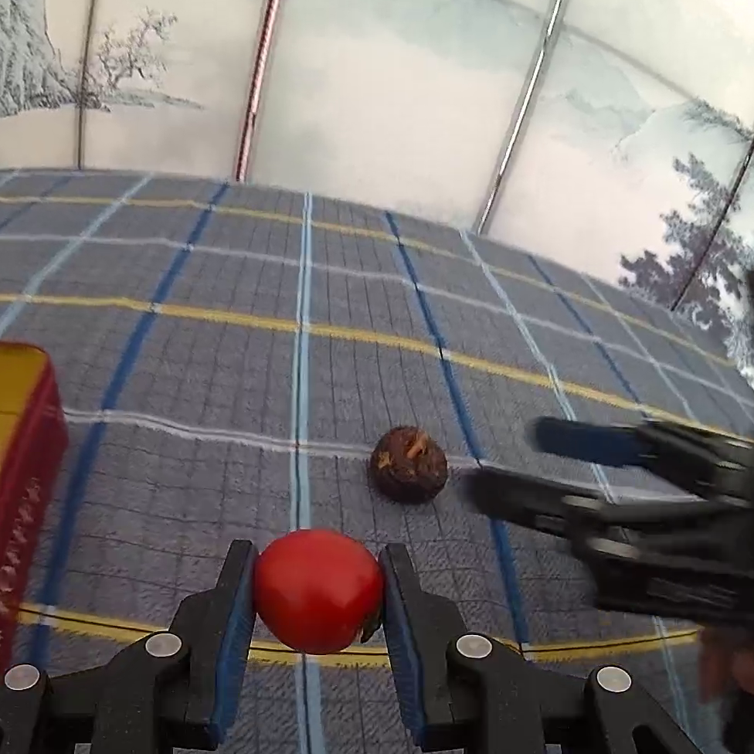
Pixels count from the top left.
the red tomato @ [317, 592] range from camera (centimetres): 10.1
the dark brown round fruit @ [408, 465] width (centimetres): 4.0
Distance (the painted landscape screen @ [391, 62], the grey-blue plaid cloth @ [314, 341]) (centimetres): 69.7
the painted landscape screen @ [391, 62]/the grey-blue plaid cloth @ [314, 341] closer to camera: grey-blue plaid cloth
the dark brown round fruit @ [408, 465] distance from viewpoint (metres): 0.224
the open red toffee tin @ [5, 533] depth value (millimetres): 140
